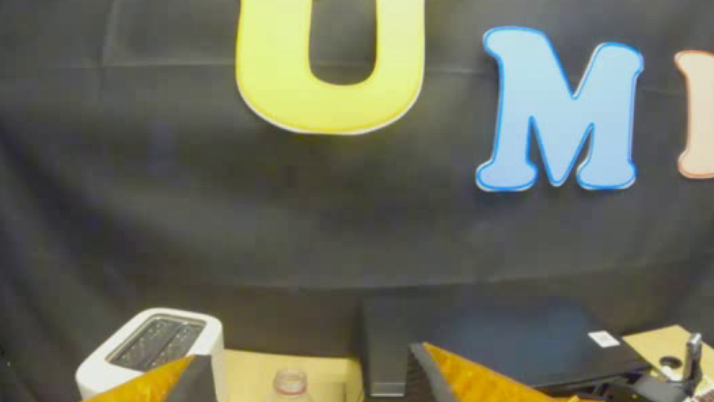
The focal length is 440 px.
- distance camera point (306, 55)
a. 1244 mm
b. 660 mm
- b.
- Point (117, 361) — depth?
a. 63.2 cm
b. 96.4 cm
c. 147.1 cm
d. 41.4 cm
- d.
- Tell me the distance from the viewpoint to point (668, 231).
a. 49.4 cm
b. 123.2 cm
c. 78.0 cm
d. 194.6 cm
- c.
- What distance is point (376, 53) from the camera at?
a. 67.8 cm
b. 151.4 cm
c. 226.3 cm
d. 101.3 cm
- a.
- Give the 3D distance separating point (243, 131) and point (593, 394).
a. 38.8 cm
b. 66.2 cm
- b.
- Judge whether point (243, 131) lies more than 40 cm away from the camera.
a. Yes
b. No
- a.
